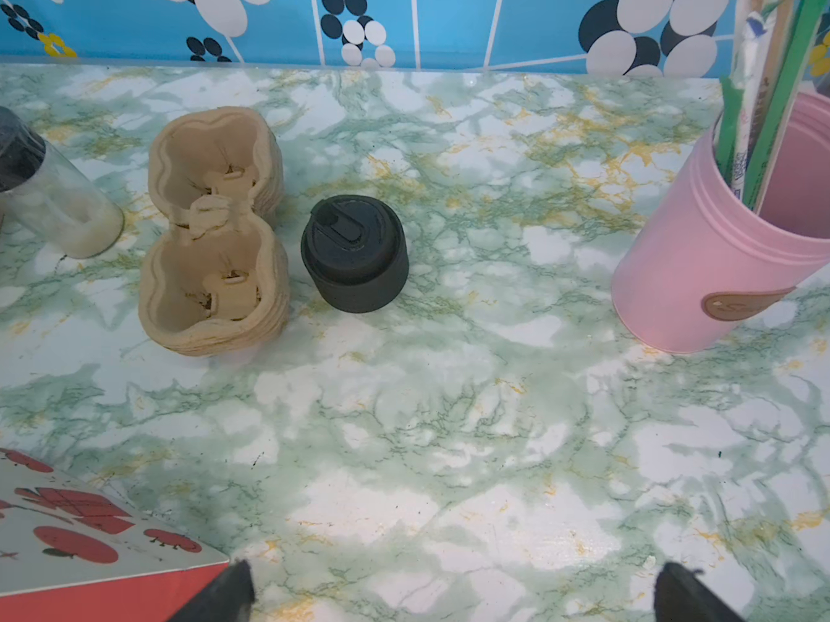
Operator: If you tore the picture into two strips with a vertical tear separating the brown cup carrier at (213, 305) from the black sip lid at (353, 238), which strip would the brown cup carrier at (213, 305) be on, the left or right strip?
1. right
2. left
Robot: 2.
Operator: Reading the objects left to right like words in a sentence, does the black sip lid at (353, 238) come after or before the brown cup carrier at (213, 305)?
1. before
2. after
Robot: 2.
